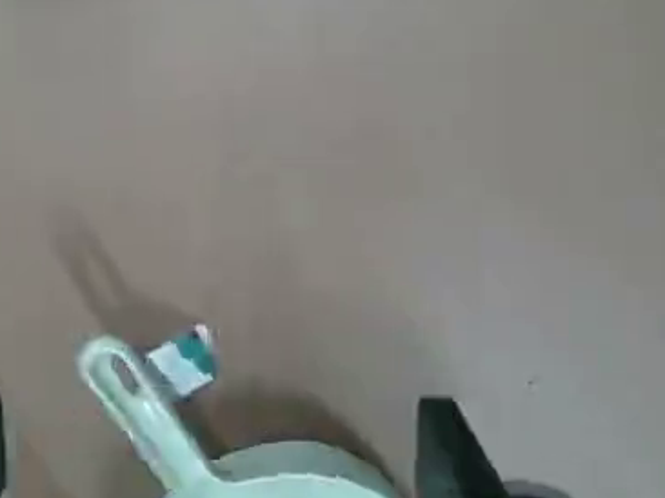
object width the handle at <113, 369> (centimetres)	3.3
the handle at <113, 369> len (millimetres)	115
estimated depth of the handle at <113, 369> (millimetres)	444
